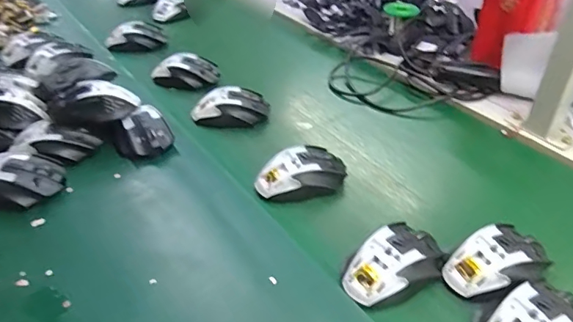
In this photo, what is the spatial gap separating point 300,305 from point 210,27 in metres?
0.857

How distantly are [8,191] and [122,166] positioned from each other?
132 mm

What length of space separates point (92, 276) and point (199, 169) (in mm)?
200

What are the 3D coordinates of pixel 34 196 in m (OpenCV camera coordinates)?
(-0.301, 0.043, 0.568)

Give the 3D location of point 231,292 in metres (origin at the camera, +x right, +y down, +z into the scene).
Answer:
(-0.055, 0.131, 0.465)

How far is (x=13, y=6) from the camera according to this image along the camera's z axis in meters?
1.030

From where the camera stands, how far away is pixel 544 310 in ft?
1.324

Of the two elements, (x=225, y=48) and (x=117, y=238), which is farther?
(x=225, y=48)

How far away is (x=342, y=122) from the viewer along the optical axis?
0.719 meters

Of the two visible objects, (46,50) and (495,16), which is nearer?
(495,16)

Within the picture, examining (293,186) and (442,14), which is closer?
(293,186)

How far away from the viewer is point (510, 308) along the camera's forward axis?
1.350ft

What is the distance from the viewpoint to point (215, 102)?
71.3 centimetres

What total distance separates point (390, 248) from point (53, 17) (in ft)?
3.063

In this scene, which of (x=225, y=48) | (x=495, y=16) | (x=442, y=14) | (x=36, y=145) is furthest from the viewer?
(x=225, y=48)

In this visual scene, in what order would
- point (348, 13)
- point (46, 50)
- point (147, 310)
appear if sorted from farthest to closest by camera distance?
point (348, 13), point (46, 50), point (147, 310)

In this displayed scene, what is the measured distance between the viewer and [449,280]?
466mm

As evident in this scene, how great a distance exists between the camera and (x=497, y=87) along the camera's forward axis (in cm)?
76.8

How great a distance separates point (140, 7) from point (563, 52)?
3.154 feet

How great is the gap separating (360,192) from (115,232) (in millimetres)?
296

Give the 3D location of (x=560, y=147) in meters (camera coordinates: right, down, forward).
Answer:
(0.391, -0.020, 0.659)

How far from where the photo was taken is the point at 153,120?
653 mm

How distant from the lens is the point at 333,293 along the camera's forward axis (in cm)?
46.2
